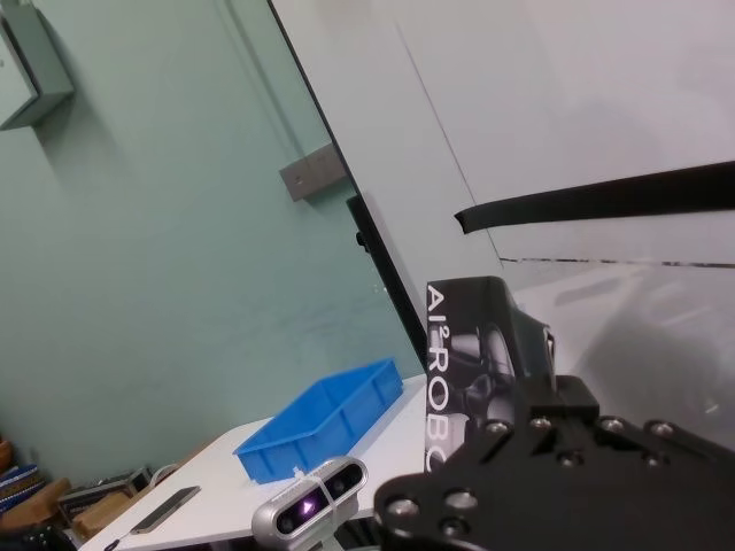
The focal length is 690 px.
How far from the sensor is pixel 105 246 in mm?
1996

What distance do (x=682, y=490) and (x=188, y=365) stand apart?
78.66 inches

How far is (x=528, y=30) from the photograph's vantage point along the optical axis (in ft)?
0.948

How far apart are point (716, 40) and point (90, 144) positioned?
192.5 centimetres

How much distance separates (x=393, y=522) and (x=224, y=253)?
68.78 inches

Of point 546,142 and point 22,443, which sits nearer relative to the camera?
point 546,142

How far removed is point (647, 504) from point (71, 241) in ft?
7.077

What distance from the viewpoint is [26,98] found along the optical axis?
1.769m

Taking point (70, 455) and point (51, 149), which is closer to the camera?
point (51, 149)

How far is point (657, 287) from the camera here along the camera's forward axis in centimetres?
29.0

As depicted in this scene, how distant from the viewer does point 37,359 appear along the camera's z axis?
232.1cm

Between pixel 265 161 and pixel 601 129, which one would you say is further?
pixel 265 161

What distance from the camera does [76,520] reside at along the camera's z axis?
2066 mm

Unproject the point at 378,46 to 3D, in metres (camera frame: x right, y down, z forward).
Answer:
(0.001, -0.166, 0.485)

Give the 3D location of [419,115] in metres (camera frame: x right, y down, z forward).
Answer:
(0.028, -0.114, 0.469)

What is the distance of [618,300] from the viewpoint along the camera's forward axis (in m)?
0.330

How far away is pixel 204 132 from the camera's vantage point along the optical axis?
1.708 m
